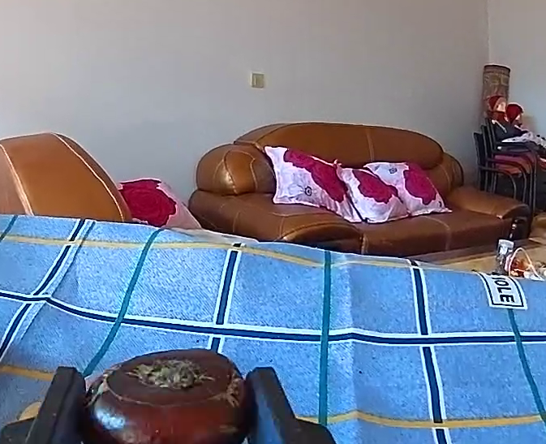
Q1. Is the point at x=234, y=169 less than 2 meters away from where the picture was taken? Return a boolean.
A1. false

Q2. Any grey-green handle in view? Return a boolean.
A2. false

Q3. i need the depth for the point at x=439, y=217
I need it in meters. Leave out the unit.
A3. 2.81

